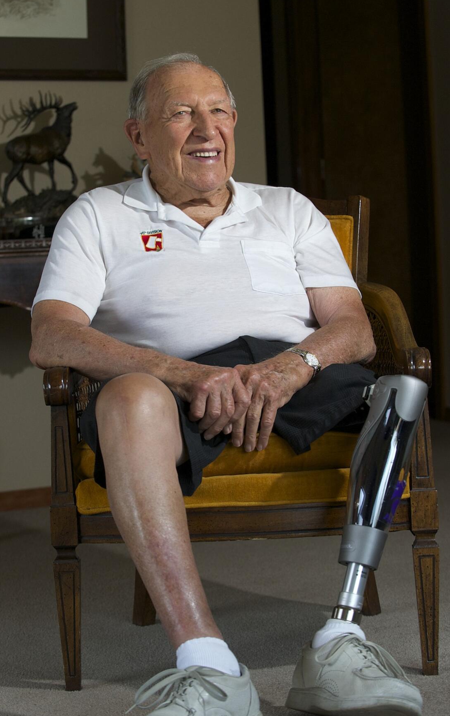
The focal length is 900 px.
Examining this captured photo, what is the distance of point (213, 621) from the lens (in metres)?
1.31

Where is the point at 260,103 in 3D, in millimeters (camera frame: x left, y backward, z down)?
(-143, -3624, -1020)

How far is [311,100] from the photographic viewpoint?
17.7 ft

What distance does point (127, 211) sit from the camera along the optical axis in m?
1.87

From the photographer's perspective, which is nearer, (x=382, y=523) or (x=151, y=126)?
(x=382, y=523)

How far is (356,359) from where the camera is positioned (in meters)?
1.77

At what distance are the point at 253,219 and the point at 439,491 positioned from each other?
1.79 meters

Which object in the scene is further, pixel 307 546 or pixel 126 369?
pixel 307 546

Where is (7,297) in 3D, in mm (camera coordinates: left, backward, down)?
(685, -2841, -190)

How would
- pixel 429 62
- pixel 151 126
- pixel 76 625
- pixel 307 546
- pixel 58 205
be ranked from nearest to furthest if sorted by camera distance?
pixel 76 625, pixel 151 126, pixel 307 546, pixel 58 205, pixel 429 62

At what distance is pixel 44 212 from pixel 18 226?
0.57 feet

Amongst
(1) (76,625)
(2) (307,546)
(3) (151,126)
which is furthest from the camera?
(2) (307,546)

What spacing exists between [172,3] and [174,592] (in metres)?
2.83

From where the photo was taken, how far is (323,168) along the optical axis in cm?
544

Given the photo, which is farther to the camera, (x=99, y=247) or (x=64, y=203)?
(x=64, y=203)

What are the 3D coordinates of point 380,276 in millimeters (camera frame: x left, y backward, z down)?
(-987, -5714, -514)

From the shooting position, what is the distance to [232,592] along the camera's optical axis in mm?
2231

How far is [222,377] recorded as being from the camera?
151 centimetres

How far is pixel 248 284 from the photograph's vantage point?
181 centimetres

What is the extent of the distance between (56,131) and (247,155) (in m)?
0.79

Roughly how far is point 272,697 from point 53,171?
230 centimetres

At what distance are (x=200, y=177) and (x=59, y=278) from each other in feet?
1.24

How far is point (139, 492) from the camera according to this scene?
1.37m
